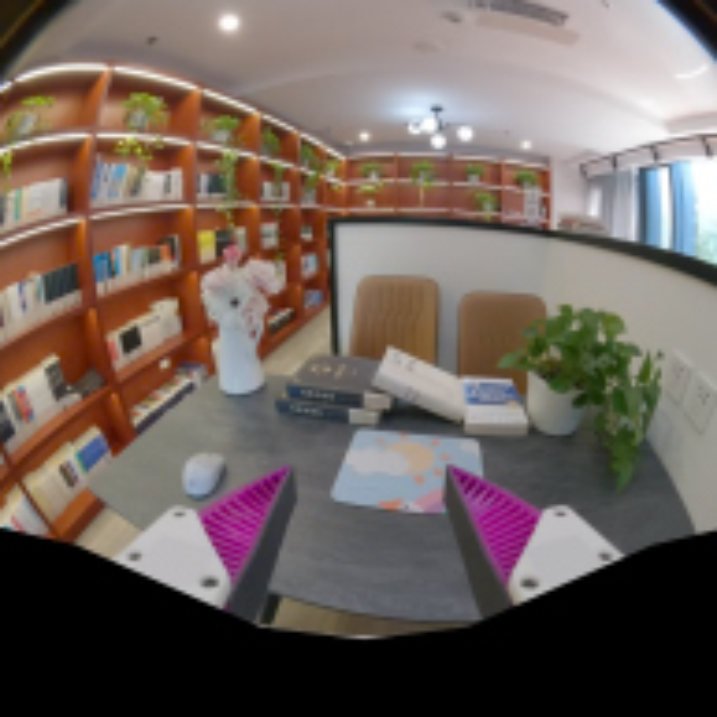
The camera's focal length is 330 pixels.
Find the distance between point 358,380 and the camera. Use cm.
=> 72.8 centimeters
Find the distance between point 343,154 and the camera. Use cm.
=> 425.9 centimeters
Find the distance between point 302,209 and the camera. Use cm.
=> 360.4 centimeters
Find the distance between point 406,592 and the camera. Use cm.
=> 32.9 centimeters
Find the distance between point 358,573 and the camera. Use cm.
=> 36.2 centimeters
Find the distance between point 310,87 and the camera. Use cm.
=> 183.4 centimeters
